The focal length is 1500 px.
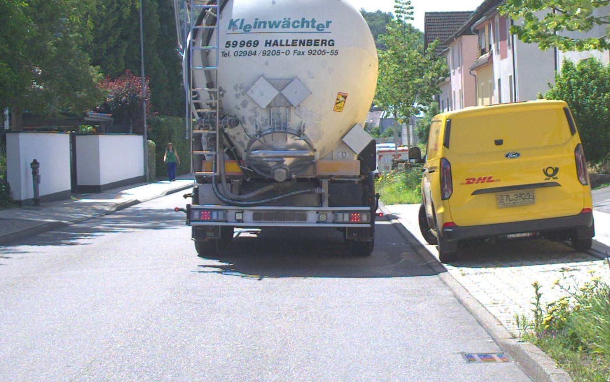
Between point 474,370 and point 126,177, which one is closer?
point 474,370

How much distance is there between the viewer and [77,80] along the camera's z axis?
46596 mm

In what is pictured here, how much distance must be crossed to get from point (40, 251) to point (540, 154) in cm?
812

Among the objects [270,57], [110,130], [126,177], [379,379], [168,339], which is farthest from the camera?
[110,130]

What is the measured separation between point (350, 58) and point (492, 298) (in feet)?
15.1

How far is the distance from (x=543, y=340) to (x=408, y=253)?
10580 mm

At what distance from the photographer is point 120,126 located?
56.9 meters

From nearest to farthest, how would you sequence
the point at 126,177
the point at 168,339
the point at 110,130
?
1. the point at 168,339
2. the point at 126,177
3. the point at 110,130

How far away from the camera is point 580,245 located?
67.0 feet

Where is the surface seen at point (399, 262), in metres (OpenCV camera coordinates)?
(1.27, 0.95, 20.06)

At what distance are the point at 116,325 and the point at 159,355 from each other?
1.90 metres

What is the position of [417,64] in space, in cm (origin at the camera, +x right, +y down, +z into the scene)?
(295, -329, 3940)

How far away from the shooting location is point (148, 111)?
197 ft

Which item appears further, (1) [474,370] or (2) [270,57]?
(2) [270,57]

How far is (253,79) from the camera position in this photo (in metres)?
18.4

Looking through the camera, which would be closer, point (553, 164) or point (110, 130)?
point (553, 164)

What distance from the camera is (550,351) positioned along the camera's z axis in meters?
10.4

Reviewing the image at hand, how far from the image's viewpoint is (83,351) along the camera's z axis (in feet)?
36.8

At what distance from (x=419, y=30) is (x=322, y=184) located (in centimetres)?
2111

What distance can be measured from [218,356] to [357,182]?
8090 mm

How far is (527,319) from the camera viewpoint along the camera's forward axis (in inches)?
511

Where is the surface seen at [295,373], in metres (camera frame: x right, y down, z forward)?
(-0.07, 1.22, 10.14)

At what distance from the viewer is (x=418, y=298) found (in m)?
15.4
